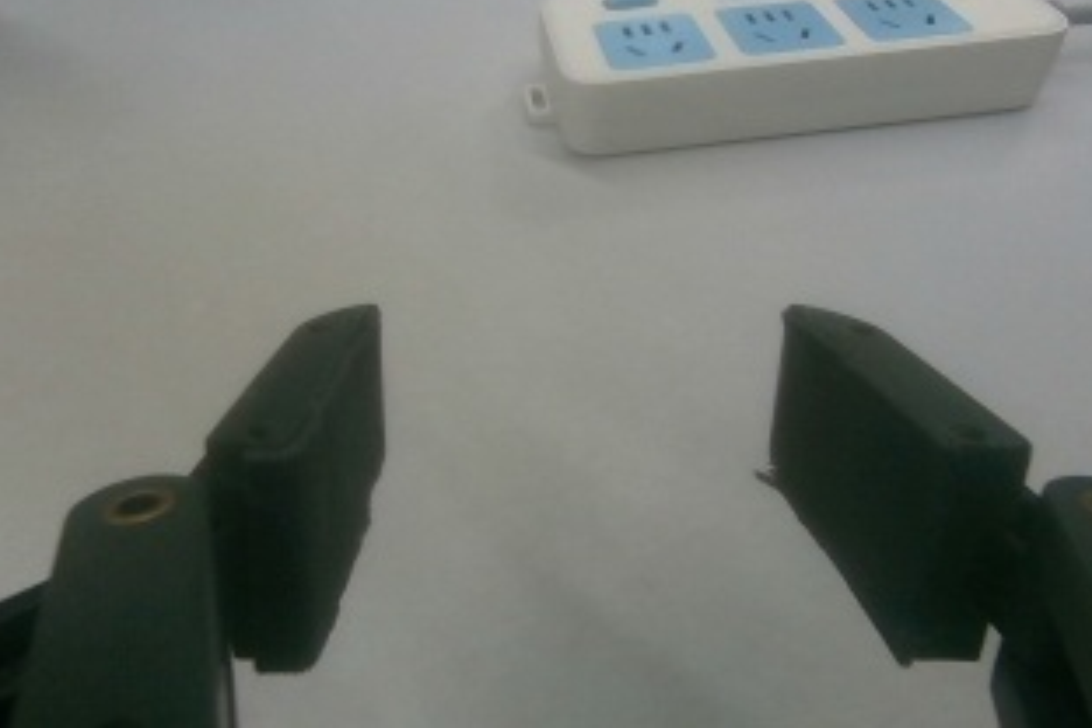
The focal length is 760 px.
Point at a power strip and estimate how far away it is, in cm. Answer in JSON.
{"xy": [796, 47], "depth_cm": 24.0}
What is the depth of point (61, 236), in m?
0.244
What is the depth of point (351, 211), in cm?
24.3
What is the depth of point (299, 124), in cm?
28.3
